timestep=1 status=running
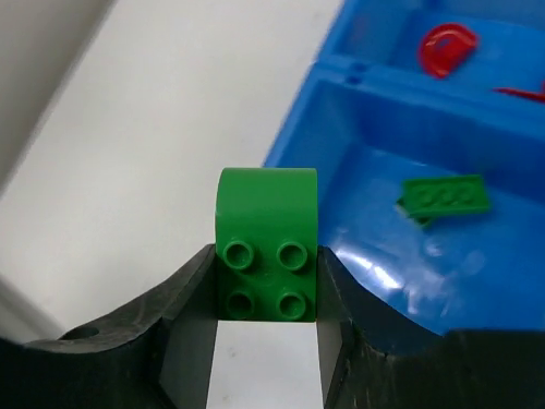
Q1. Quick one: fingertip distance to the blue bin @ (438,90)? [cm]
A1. 19.5 centimeters in a straight line.

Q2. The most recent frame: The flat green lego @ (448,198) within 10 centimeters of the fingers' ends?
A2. No

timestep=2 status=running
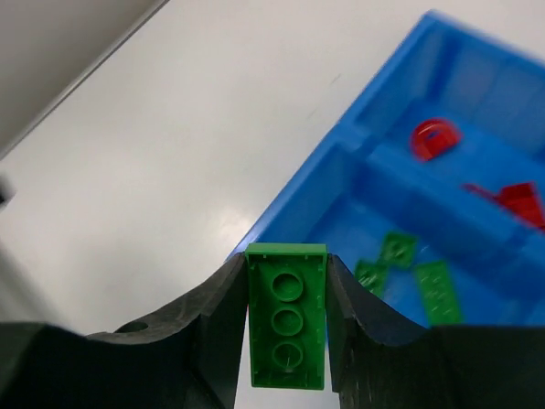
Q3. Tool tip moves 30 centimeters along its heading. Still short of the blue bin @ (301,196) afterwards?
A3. No

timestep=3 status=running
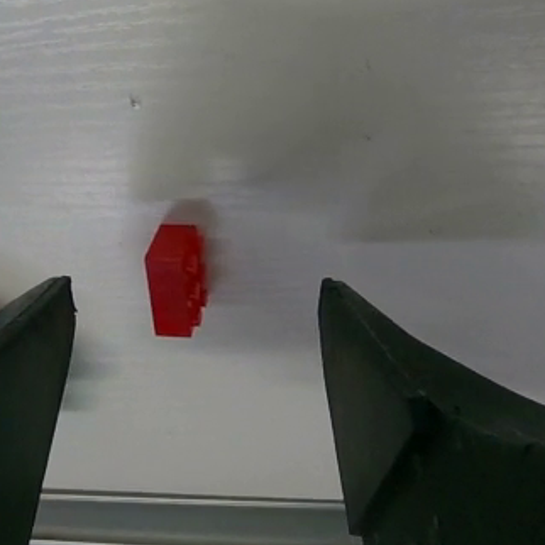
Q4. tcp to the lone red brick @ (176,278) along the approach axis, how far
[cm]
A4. The lone red brick @ (176,278) is 0.8 centimeters ahead.

